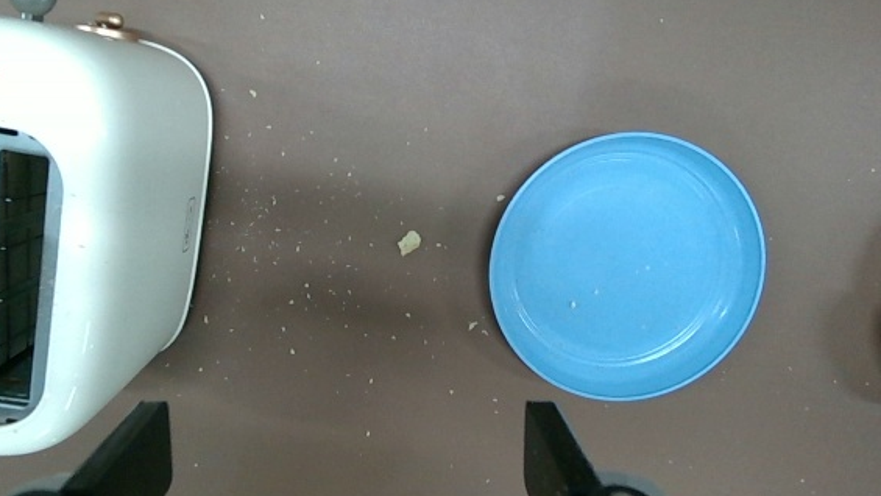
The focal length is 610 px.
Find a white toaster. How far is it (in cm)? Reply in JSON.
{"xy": [119, 197], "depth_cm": 29.7}
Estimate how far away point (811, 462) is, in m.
0.48
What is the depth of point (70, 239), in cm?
28.7
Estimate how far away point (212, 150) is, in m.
0.45
